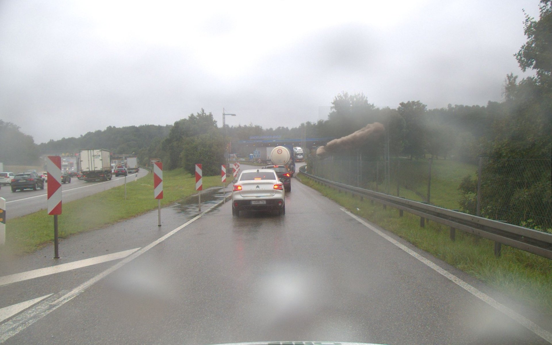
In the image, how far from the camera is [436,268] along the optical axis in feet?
23.5

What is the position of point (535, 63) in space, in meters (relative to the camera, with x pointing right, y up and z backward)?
(5.29, 2.11, -9.63)

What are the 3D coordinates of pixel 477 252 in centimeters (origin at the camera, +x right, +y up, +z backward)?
(330, -133, -779)

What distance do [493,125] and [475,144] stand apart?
41.4 inches

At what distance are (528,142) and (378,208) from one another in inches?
290

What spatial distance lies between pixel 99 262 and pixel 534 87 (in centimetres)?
932

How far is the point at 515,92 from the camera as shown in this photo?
1060 cm

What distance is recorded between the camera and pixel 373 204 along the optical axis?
17343mm

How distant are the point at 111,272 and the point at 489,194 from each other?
8297 mm

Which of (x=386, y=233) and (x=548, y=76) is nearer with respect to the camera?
(x=548, y=76)

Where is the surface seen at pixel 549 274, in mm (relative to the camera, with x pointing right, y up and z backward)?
(3664, -1369, -6332)

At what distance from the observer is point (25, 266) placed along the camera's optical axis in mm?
7889

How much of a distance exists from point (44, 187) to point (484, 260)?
7.53 meters

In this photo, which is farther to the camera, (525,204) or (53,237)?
(53,237)

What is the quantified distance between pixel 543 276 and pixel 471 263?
4.83ft

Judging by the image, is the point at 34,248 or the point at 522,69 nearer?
the point at 34,248

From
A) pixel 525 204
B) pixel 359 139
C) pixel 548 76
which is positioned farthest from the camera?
pixel 359 139

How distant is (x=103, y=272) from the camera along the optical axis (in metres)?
7.18

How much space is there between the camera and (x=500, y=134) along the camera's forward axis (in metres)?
9.82

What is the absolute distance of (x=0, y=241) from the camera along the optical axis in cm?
907

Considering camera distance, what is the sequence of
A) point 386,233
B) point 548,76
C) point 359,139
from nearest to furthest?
point 548,76
point 386,233
point 359,139

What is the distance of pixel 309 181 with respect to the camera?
3936 cm

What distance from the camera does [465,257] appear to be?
792 centimetres
